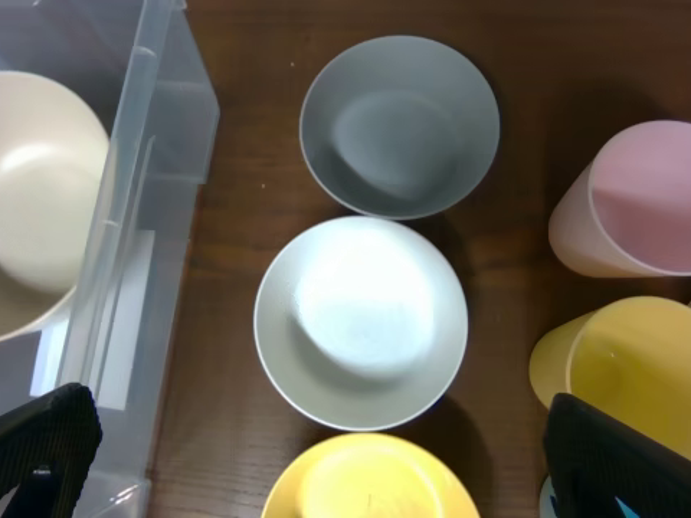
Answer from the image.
Can you estimate how wide the white bowl @ x=362, y=311 actually is (inches)?

around 4.7 inches

Estimate how far the pink cup @ x=658, y=213 lies from the yellow bowl @ x=364, y=475 in the physical scene. (Unit: inches)

around 9.3 inches

